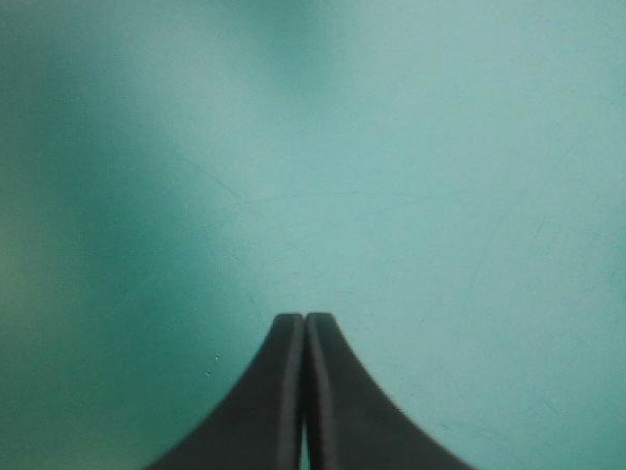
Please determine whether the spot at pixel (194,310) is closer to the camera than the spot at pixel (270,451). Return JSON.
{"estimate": false}

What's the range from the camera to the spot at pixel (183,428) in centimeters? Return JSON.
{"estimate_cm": 38.2}

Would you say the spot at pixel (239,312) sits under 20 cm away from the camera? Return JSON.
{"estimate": false}

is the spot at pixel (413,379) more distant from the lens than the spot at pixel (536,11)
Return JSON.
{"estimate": false}

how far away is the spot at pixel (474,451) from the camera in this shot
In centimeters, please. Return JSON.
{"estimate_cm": 37.8}

